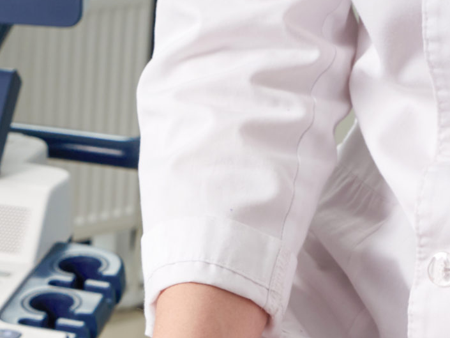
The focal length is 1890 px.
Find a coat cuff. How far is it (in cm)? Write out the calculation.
Location: (216, 261)
Edge pixels: (142, 252), (295, 271)
Apparent span = sqrt((295 - 142)**2 + (271 - 252)**2) = 154 px
Physical span ~ 11.1 cm
Depth = focal length * physical span / apparent span = 1890 * 11.1 / 154 = 136.2 cm
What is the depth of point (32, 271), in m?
1.75
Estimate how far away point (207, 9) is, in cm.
141.3
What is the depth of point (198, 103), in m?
1.40
